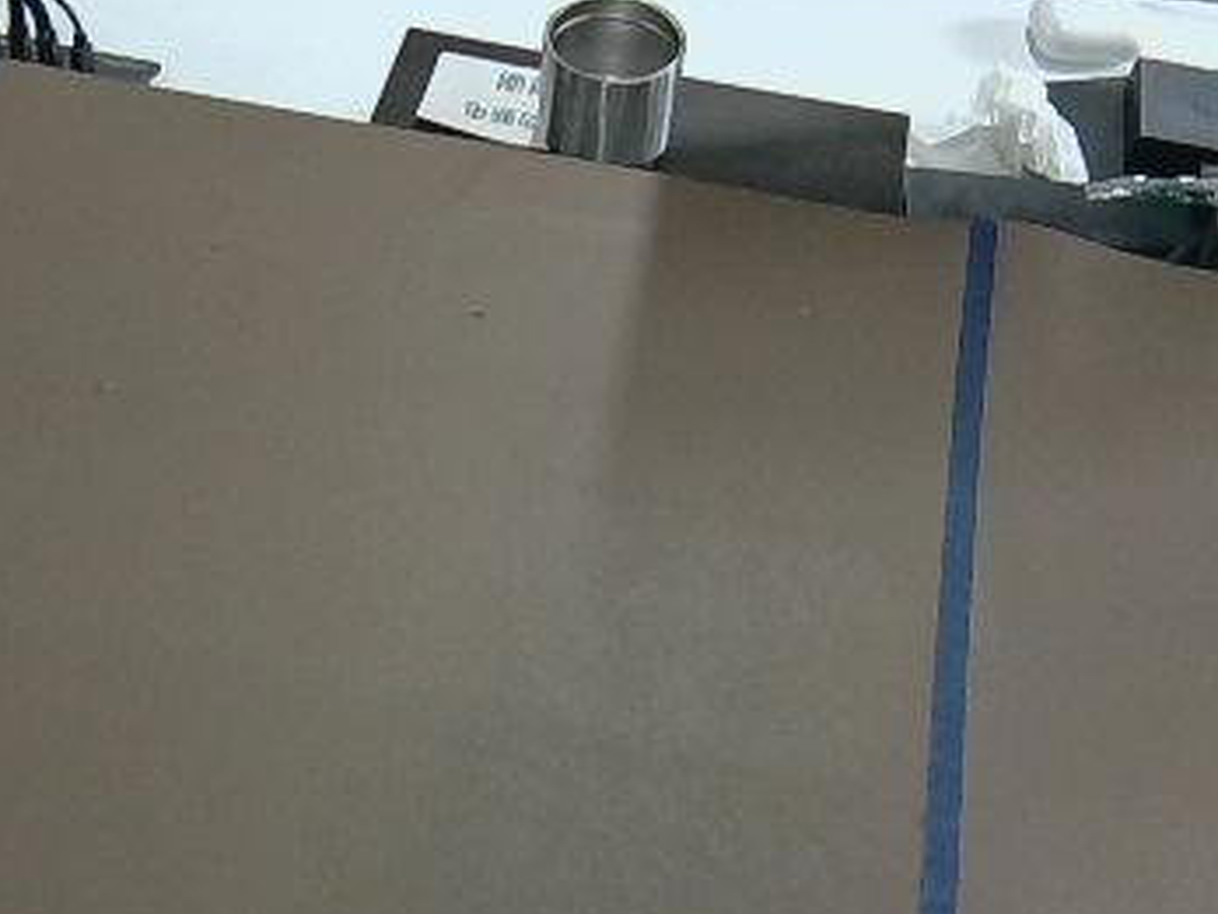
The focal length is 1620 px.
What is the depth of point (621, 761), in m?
0.468
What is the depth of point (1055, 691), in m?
0.490
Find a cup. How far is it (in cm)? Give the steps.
Pixel: (610, 54)
Edges: (539, 69), (674, 88)
Apparent size = √((674 − 539)² + (88 − 69)²) = 136 px
Actual size ≈ 5.5 cm
Depth = focal length × actual size / apparent size = 1620 × 5.5 / 136 = 65.5 cm
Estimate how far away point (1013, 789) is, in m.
0.469
